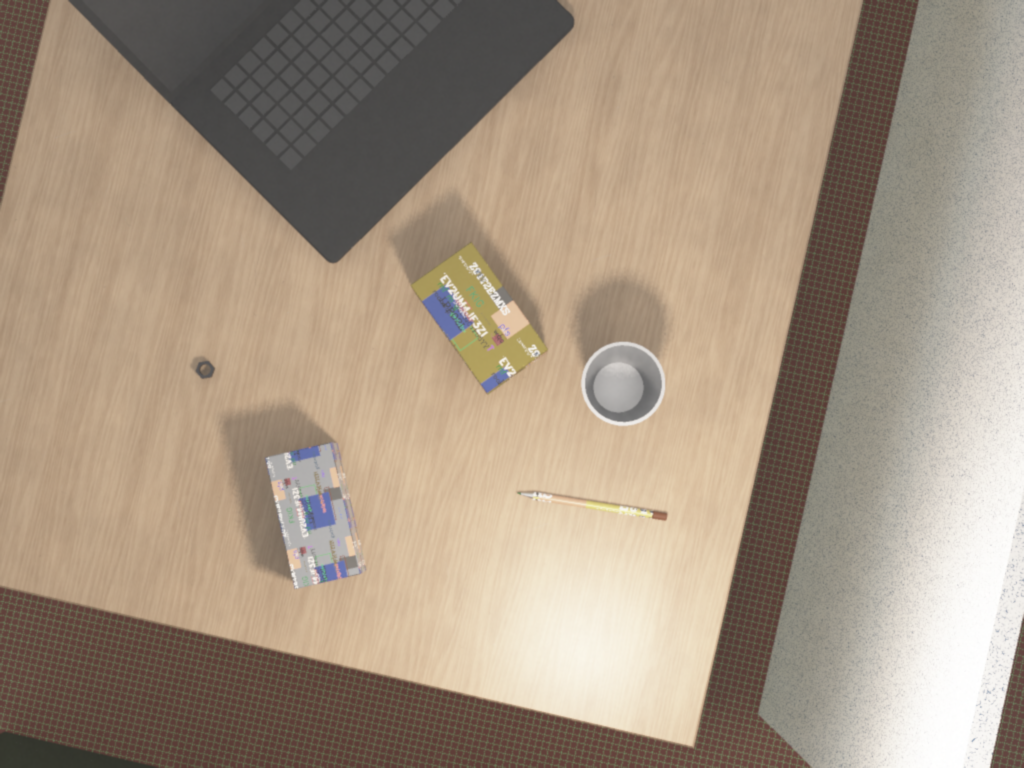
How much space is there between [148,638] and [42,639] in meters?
0.135

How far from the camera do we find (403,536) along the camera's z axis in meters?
2.042

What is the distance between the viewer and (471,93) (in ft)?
6.718

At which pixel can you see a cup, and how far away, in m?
(623, 383), 2.044 m

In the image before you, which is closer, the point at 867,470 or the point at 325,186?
the point at 325,186

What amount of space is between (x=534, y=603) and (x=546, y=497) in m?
0.103

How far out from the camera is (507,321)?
1.985 m

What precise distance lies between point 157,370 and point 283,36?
347 millimetres

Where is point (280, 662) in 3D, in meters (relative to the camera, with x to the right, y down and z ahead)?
(-0.296, 0.356, 2.693)

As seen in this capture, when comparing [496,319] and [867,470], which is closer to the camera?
[496,319]

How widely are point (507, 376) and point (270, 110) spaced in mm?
352

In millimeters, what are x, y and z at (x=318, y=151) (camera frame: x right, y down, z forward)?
(-188, -226, 2045)

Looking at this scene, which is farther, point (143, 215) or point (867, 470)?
point (867, 470)

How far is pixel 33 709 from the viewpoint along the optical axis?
2.690 metres

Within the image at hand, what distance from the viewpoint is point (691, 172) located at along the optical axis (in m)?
2.057

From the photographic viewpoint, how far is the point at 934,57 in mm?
2488

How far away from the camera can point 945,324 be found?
2.036 m

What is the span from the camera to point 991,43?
2.138 metres
